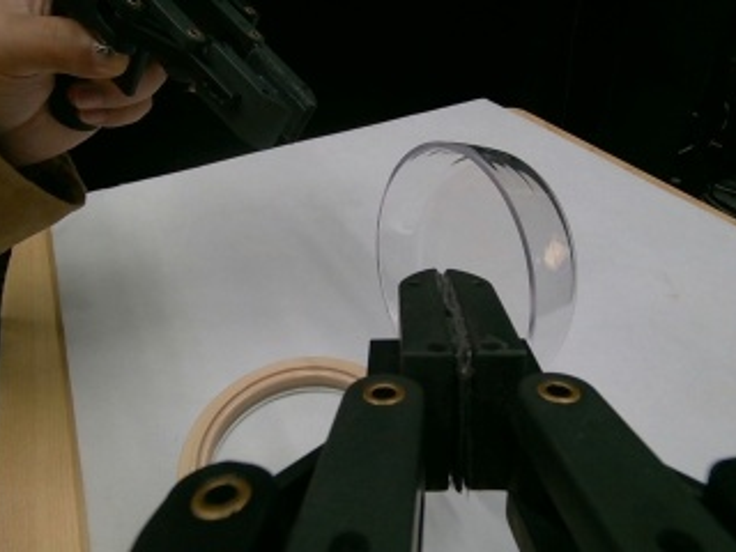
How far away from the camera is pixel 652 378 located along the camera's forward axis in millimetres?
290

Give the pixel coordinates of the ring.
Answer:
(247, 403)

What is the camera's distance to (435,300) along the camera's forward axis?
0.10 metres

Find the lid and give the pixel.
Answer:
[511, 242]

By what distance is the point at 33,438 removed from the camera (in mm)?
300

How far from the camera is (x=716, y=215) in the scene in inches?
16.38

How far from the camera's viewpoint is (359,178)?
0.48 meters

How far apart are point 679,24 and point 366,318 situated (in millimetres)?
1425

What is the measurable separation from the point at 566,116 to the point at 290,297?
1391mm

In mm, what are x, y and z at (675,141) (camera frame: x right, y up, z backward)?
(927, 407, -1446)

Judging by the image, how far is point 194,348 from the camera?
12.86 inches

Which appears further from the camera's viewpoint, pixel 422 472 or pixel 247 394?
pixel 247 394

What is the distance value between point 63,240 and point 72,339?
0.12 meters

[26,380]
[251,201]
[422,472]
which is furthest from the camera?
[251,201]

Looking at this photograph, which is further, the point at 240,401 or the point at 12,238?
the point at 12,238

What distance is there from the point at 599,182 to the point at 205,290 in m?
0.36

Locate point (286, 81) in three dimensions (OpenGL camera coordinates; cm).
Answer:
(-3.5, 8.4, -21.8)

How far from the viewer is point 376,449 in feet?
0.20

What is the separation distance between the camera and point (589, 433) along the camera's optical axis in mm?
60
